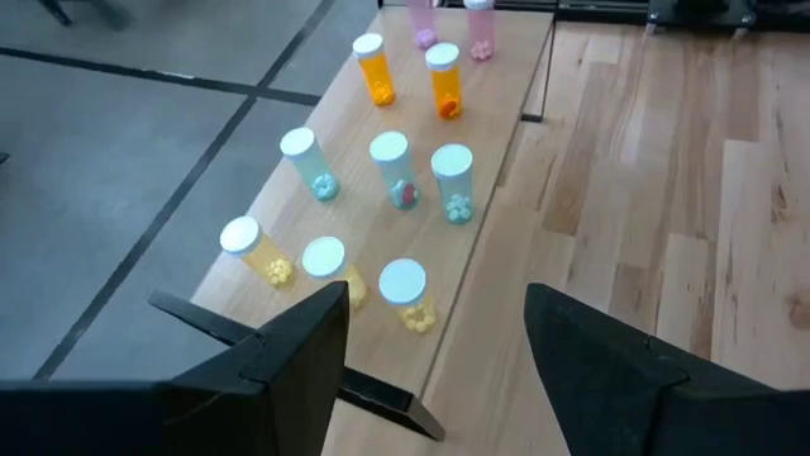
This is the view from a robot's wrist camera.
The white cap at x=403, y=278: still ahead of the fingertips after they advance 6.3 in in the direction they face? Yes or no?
no
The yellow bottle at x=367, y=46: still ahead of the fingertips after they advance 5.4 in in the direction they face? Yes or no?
yes
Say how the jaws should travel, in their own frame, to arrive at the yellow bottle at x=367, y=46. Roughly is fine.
left: 2 in, then up: 3 in, then forward: 11 in
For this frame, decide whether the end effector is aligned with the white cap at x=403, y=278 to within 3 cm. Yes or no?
no
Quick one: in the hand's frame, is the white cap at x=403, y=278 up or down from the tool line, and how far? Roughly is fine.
down: 2 in
